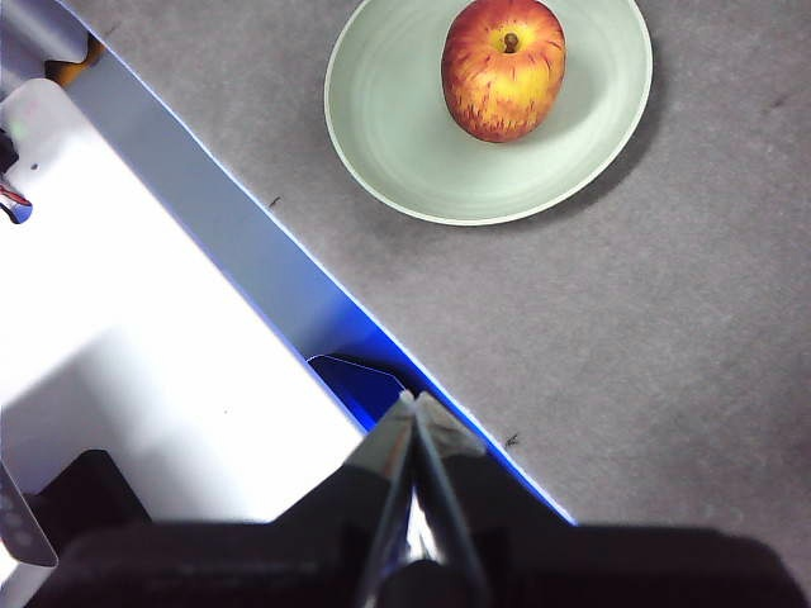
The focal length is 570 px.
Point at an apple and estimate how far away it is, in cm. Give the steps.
Location: (504, 44)
Edges: (441, 70), (563, 70)
Span in the image = 563 − 441 = 122 px
Actual span ≈ 6.6 cm
Depth = focal length × actual span ÷ span in the image = 570 × 6.6 ÷ 122 = 30.8 cm
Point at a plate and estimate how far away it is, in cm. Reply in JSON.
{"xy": [398, 139], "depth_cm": 37.8}
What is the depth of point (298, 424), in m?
0.348
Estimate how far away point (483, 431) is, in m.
0.322
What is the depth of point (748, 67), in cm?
34.3
